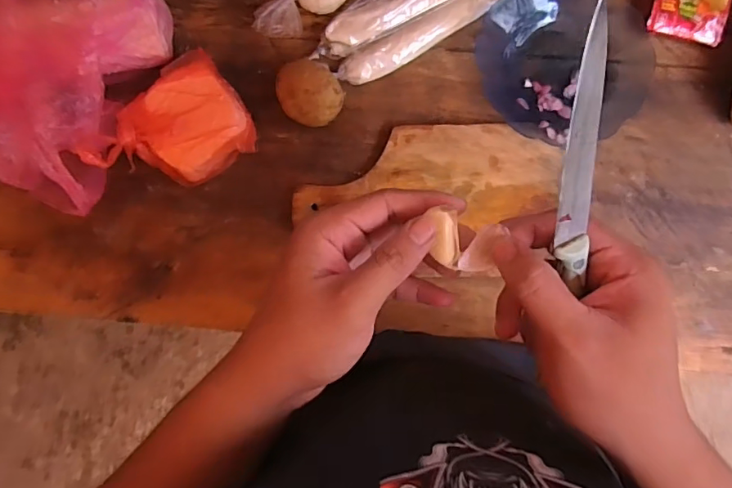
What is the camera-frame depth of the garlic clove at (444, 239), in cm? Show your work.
Edges: (446, 210), (443, 267)
True size across the line of sight ≈ 3.2 cm
Apparent size = √((446 - 443)² + (267 - 210)²) = 57 px
Focal length ≈ 510 px
Depth = focal length × true size / apparent size = 510 × 3.2 / 57 = 28.6 cm
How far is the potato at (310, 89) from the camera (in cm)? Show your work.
Edges: (310, 58), (310, 127)
True size across the line of sight ≈ 7.5 cm
Apparent size = 127 - 58 = 69 px
Depth = focal length × true size / apparent size = 510 × 7.5 / 69 = 55.4 cm
